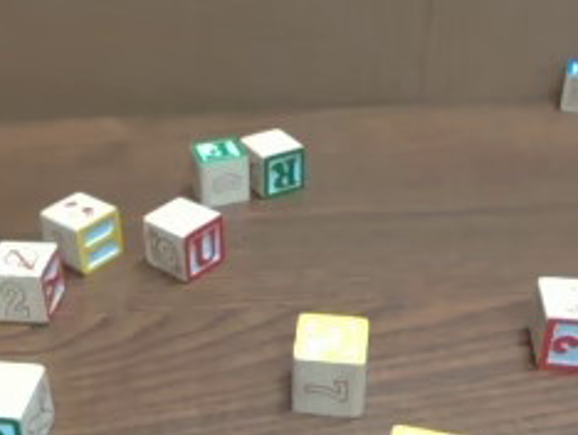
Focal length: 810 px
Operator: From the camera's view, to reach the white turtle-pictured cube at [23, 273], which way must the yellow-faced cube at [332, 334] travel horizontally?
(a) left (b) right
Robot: (a) left
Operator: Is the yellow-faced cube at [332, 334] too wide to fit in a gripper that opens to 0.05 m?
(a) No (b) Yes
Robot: (a) No
